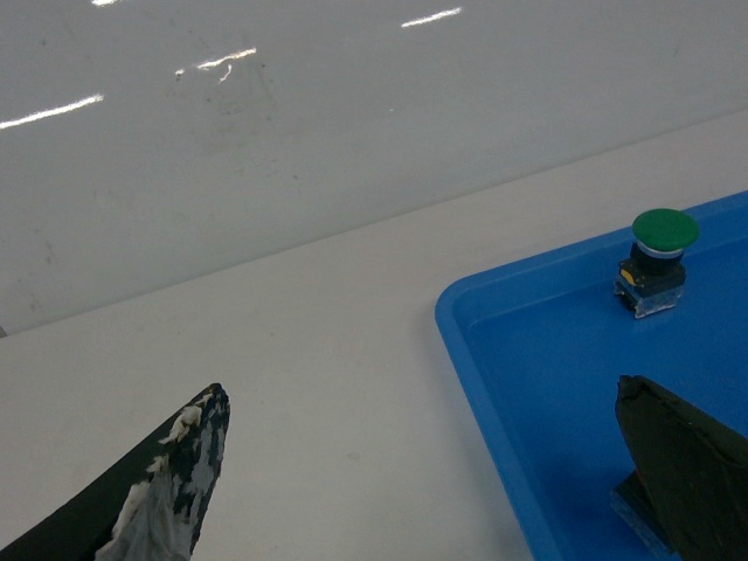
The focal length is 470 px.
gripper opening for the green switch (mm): 39
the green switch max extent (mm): 80
